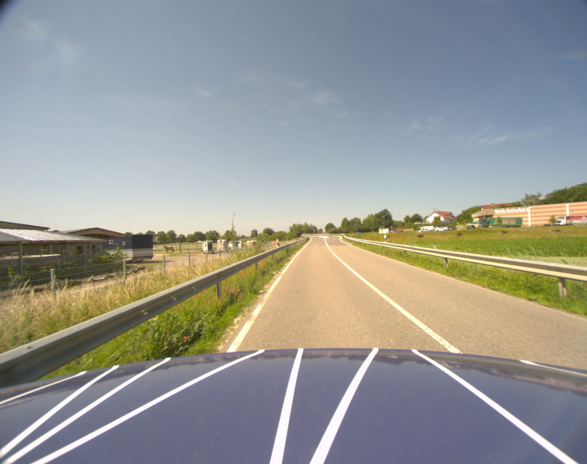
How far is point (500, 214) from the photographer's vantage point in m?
70.8

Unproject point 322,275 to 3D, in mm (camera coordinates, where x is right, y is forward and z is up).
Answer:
(1219, 8919, -1775)

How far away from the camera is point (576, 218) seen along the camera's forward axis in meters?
59.3

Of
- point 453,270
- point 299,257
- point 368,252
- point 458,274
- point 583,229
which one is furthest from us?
point 583,229

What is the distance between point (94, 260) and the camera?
19.5 meters

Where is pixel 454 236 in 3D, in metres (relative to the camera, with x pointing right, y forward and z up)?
(47.61, 63.37, -1.35)

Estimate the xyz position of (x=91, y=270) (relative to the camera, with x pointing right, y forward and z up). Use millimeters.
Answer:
(-16751, 19012, -3199)

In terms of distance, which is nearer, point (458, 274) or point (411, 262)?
point (458, 274)

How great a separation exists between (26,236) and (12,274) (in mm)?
3016

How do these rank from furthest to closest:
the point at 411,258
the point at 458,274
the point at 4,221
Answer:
the point at 4,221 → the point at 411,258 → the point at 458,274

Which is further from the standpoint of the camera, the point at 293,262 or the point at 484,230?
the point at 484,230

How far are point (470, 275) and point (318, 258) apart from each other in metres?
8.78

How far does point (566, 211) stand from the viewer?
207 ft

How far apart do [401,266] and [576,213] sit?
308 ft

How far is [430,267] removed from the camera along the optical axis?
927cm

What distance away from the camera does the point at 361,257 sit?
14875mm

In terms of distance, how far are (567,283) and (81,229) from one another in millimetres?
53543

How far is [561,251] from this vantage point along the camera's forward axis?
22.4 metres

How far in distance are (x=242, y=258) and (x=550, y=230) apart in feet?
258

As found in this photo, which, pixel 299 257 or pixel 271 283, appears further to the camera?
pixel 299 257

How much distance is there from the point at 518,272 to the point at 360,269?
548 centimetres

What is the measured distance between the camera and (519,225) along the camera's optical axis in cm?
5943

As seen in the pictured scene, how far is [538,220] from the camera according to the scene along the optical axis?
6626 centimetres
